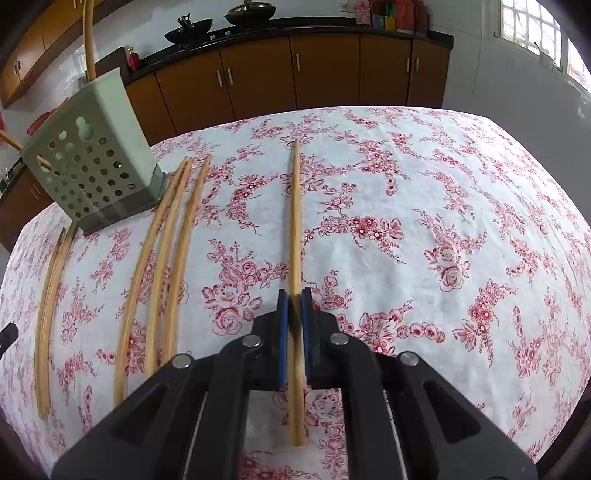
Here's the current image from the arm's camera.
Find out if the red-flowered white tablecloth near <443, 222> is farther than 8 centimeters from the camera Yes
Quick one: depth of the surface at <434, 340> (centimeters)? ~10.3 centimeters
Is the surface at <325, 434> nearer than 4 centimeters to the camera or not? No
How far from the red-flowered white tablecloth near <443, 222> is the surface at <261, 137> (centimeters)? ~21.4 centimeters
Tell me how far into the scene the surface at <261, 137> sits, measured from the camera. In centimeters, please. ~24.9 centimeters
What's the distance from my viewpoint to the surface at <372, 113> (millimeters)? ~280 millimeters
